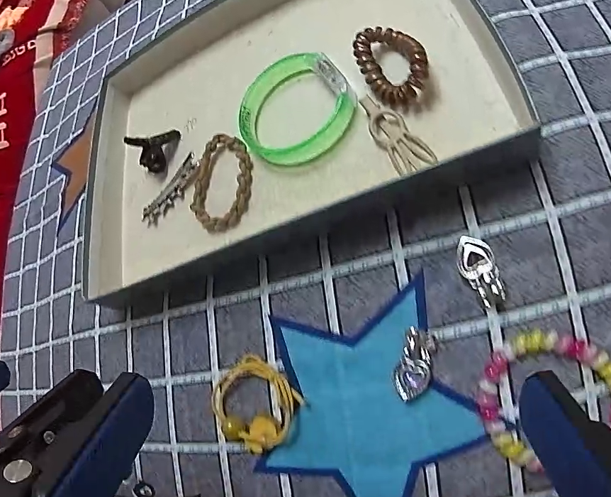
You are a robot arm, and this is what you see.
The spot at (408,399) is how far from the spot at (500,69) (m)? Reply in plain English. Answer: The spot at (500,69) and the spot at (408,399) are 0.174 m apart.
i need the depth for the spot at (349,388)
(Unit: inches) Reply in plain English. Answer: The spot at (349,388) has a depth from the camera of 8.1 in.
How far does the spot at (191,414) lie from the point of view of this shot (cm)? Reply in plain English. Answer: The spot at (191,414) has a depth from the camera of 24.5 cm.
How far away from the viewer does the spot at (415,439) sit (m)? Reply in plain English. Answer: The spot at (415,439) sits 0.184 m from the camera.
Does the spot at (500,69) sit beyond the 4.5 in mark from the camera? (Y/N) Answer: Y
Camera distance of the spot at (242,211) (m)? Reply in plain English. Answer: Along the camera's viewing axis, the spot at (242,211) is 0.261 m out.
